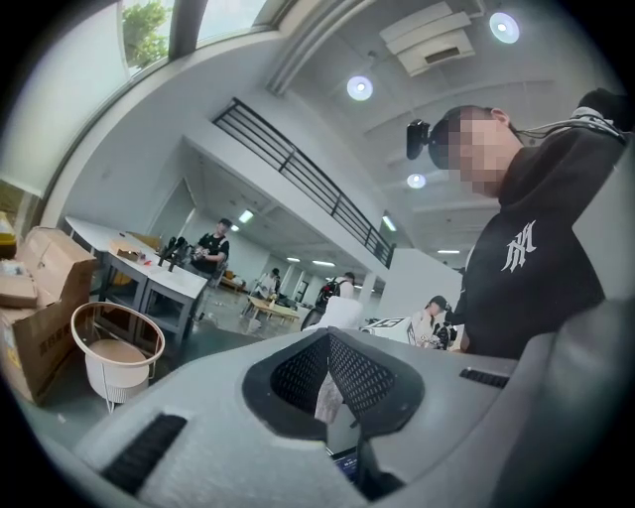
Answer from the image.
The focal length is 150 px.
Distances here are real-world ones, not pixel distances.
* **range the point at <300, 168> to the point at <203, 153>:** 1.9 m.
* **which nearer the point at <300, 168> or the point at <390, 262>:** The point at <300, 168>.
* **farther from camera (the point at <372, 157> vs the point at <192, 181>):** The point at <372, 157>.
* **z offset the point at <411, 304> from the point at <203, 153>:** 2.3 m.
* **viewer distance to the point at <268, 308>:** 3.1 m.
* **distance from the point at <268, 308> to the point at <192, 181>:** 4.0 m.
